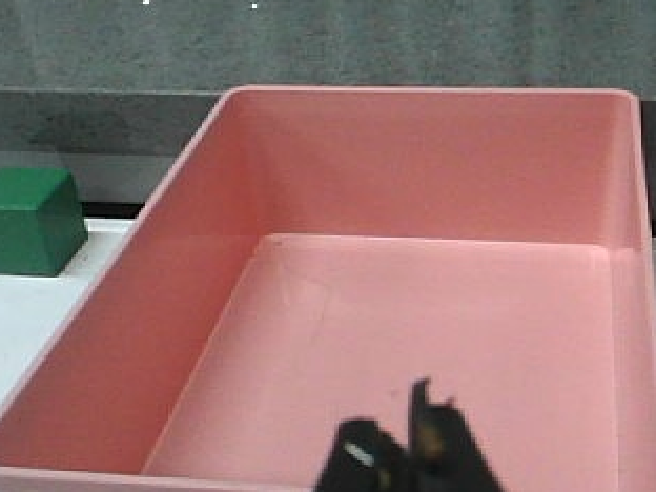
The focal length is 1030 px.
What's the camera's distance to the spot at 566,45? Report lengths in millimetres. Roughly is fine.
664

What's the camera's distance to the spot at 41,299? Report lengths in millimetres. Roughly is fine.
633

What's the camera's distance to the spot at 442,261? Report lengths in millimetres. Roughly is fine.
621

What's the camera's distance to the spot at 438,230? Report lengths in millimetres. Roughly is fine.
636

